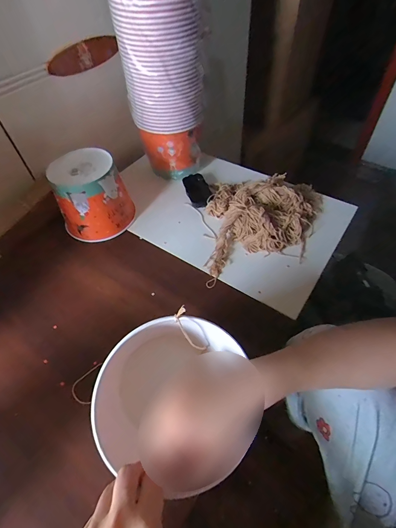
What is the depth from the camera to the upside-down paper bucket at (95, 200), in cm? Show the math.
Opposite edges: (74, 150), (108, 240)
Real size parallel to the image plane ≈ 20.2 cm
Apparent size = √((108 − 74)² + (240 − 150)²) = 96 px
Focal length ≈ 290 px
Distance = focal length × real size / apparent size = 290 × 20.2 / 96 = 61.0 cm
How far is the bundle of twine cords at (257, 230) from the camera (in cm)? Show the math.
Opposite edges: (205, 209), (321, 209)
Real size parallel to the image plane ≈ 23.6 cm
Apparent size = 321 − 205 = 116 px
Distance = focal length × real size / apparent size = 290 × 23.6 / 116 = 59.0 cm
